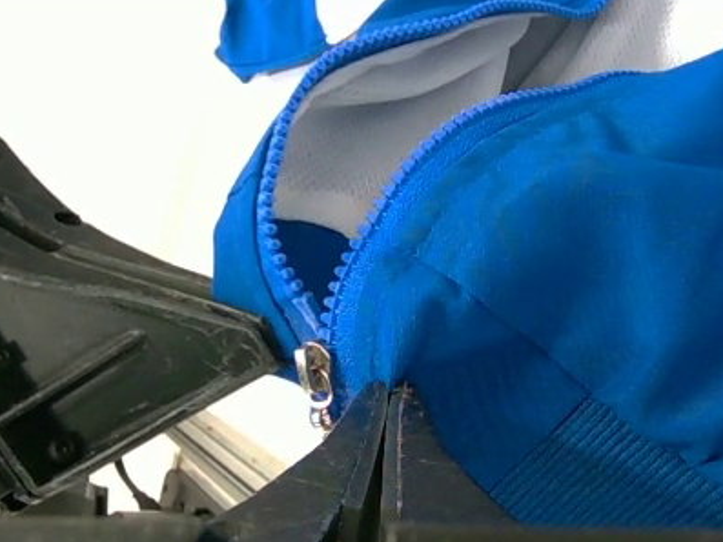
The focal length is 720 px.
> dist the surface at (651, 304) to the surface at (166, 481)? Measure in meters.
0.466
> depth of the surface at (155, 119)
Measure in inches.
28.3
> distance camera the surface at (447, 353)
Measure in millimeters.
147
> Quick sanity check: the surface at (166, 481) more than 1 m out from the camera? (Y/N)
N
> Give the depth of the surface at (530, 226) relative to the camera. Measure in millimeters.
151
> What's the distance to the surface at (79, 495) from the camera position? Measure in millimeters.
404
